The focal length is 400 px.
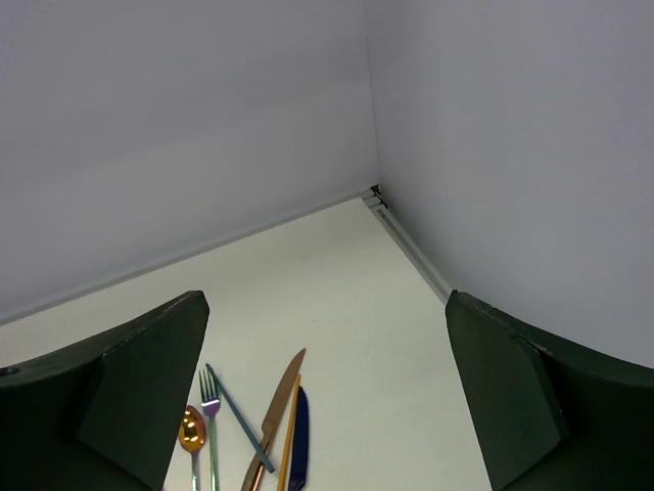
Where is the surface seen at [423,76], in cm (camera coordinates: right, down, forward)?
(12.9, -21.5, 51.5)

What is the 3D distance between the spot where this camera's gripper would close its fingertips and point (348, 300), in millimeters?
460

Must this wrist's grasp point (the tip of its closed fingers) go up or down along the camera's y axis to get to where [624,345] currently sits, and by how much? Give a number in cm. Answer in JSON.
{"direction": "down", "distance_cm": 6.9}

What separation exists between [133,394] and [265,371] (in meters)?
0.463

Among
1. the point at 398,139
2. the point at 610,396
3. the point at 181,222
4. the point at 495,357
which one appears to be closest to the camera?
the point at 610,396

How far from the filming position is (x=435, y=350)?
518mm

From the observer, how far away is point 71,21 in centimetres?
49.6

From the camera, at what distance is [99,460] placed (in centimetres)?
8.2

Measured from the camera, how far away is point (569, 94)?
0.320 meters

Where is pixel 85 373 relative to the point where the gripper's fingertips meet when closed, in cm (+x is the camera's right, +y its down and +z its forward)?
(-4.6, 0.4, -7.2)

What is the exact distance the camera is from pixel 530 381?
85mm

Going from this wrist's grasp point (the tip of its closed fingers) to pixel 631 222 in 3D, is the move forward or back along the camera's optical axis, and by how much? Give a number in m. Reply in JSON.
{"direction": "forward", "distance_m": 0.158}

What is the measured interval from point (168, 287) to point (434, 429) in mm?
478

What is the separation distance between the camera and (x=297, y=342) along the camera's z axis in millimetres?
563

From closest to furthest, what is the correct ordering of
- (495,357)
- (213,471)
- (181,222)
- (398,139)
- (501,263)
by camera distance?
(495,357)
(213,471)
(501,263)
(398,139)
(181,222)

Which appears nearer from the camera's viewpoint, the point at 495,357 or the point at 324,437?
the point at 495,357

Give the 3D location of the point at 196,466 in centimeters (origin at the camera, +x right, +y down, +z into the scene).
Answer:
(-14.6, 25.8, 46.1)

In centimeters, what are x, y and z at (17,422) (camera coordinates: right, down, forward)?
(-4.7, 2.7, 6.1)

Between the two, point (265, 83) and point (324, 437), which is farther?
point (265, 83)

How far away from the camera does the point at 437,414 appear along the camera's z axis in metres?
0.459

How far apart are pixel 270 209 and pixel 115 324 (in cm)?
32.9

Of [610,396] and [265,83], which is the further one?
[265,83]

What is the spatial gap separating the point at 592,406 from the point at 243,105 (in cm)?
64.2

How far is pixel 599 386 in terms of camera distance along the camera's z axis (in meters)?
0.064

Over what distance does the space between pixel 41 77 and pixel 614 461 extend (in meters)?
0.667

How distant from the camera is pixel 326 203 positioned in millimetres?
799

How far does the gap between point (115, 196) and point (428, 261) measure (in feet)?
1.716
